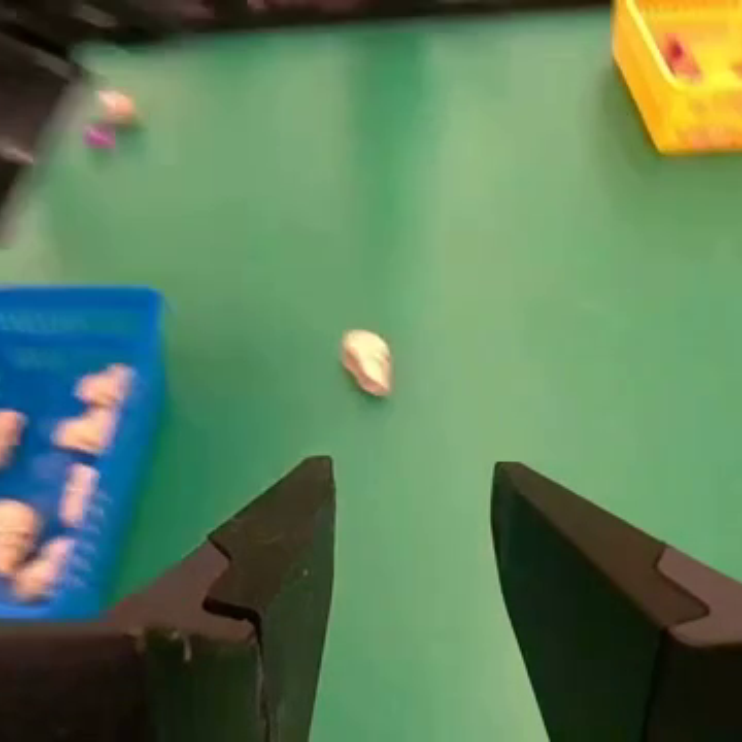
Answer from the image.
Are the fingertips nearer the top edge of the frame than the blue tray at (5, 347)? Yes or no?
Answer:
No
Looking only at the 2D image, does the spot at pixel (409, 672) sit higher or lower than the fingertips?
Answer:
Lower
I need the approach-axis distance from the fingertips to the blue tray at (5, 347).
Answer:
22.5 cm
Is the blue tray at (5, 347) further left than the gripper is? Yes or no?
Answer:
Yes
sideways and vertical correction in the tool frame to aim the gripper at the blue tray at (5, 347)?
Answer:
Left: 18.8 cm; down: 5.0 cm
